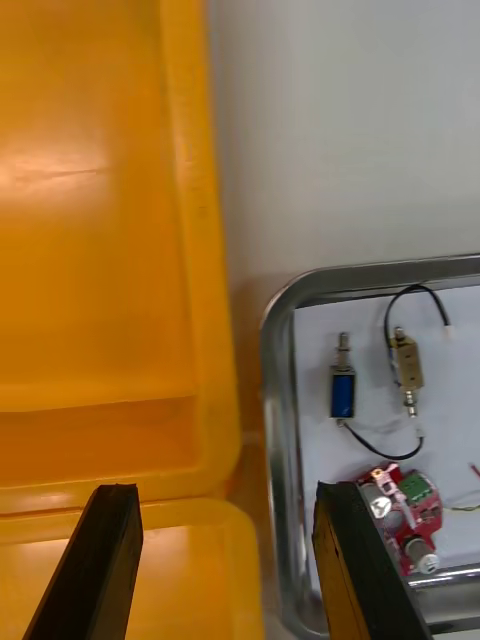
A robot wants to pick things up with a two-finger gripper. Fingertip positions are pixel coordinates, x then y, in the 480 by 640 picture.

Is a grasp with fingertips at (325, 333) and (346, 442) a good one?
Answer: Yes

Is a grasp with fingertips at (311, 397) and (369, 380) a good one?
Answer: Yes

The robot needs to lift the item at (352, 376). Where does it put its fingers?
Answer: [[311, 385], [369, 387]]

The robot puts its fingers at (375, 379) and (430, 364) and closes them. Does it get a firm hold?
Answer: Yes

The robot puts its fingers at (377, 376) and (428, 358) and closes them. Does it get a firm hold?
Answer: Yes

